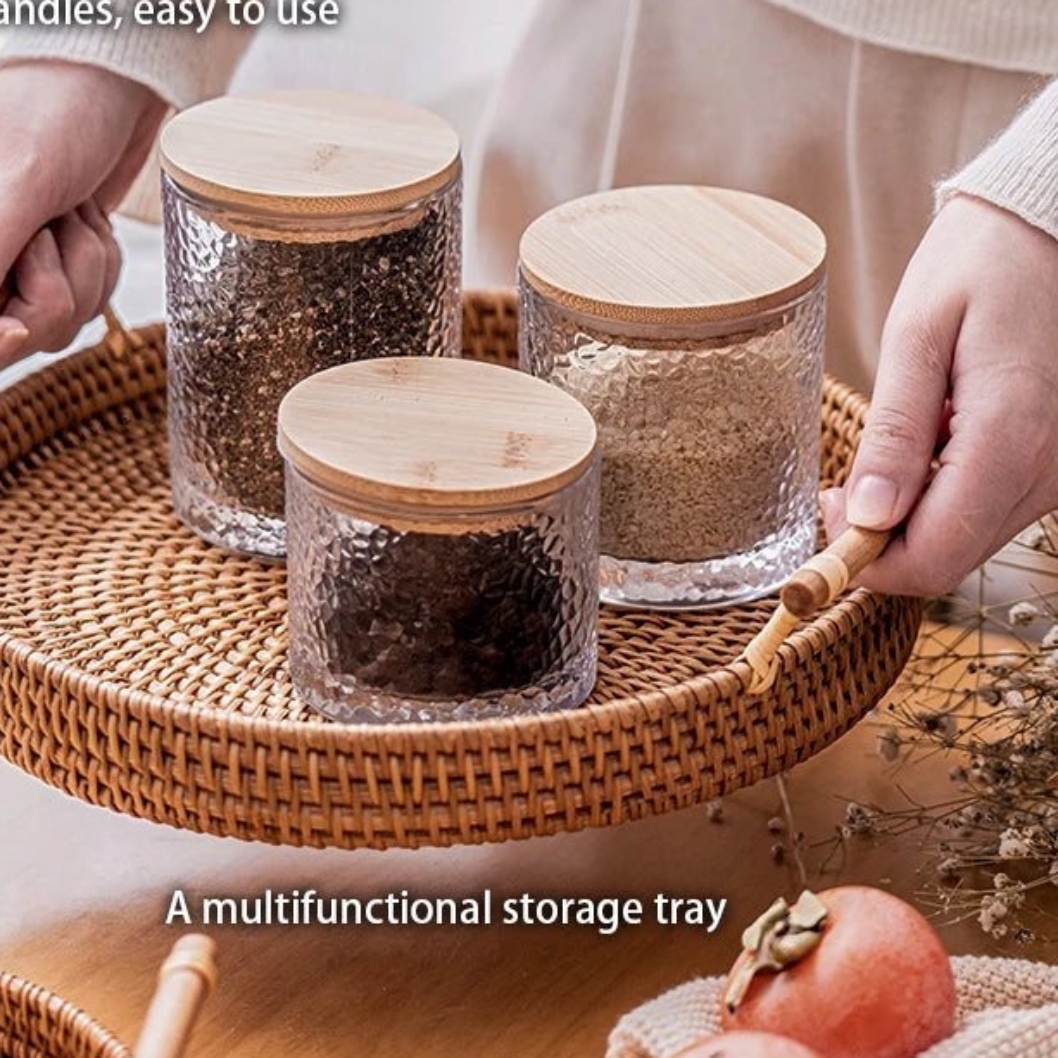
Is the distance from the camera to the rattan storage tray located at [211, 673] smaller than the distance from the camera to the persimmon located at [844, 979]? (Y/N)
N
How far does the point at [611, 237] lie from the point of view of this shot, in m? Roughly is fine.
About 1.01 metres
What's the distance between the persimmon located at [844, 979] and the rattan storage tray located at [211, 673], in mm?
About 236 millimetres
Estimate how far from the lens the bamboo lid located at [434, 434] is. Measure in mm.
About 929 millimetres
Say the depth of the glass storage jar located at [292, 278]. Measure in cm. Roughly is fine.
About 101 centimetres
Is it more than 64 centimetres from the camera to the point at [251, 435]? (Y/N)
Y
